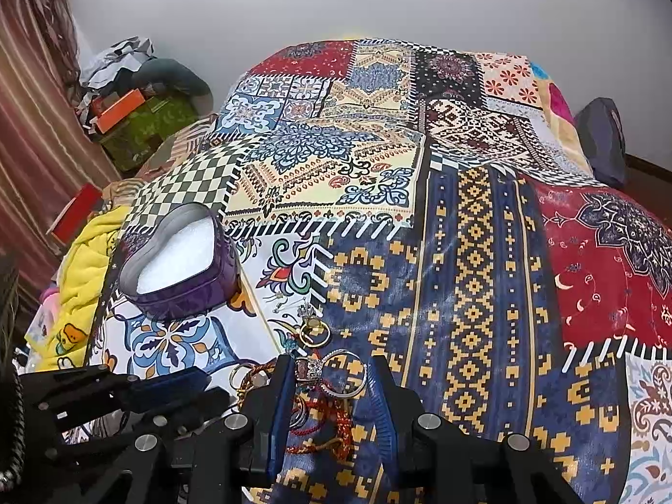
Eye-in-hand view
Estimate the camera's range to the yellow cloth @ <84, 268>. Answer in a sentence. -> The estimated depth of the yellow cloth @ <84, 268> from the camera is 16.5 inches.
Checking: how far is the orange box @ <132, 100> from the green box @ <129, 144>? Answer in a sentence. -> From the orange box @ <132, 100> to the green box @ <129, 144> it is 10.9 inches.
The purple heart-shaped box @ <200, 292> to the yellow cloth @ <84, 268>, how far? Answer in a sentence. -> The direct distance between the purple heart-shaped box @ <200, 292> and the yellow cloth @ <84, 268> works out to 16.9 inches.
